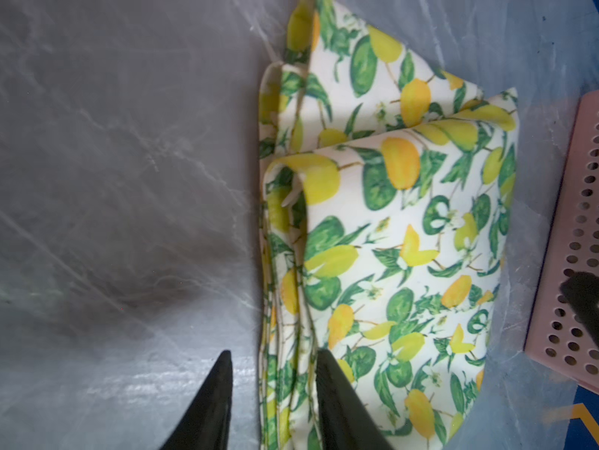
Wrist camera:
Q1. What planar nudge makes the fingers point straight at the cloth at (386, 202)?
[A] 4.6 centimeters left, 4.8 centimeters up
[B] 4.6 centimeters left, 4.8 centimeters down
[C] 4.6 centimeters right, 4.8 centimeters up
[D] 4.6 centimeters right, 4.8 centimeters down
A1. [C]

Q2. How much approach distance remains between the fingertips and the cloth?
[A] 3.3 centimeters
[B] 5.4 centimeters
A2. [A]

